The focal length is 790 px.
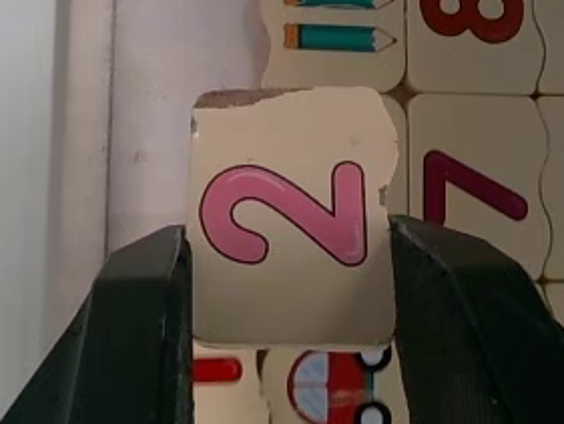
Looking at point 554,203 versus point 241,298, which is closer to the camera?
point 241,298

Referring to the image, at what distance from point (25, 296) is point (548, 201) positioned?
0.101m

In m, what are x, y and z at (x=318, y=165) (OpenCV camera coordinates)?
(0.004, -0.006, 0.101)

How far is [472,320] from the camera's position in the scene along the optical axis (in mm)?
77

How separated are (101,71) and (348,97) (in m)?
0.060

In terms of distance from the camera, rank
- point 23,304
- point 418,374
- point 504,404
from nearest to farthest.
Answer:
1. point 504,404
2. point 418,374
3. point 23,304

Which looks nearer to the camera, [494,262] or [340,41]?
[494,262]

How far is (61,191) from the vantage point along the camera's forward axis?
14.4 centimetres

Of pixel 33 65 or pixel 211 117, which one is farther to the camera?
pixel 33 65

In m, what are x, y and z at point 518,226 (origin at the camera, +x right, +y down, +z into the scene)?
(0.045, 0.003, 0.157)

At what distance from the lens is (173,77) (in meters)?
0.147

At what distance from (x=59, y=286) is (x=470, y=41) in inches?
3.60

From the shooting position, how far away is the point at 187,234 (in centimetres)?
9.8

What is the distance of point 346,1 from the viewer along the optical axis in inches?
5.96

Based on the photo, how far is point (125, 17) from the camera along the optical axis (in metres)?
0.146

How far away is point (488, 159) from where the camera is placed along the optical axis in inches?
6.14

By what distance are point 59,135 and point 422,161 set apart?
2.70 inches

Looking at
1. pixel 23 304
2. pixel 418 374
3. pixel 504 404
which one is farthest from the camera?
pixel 23 304

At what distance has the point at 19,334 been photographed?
141 millimetres

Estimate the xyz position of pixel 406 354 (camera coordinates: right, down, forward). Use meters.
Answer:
(0.015, 0.017, 0.098)

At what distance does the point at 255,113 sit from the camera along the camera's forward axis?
4.02 inches
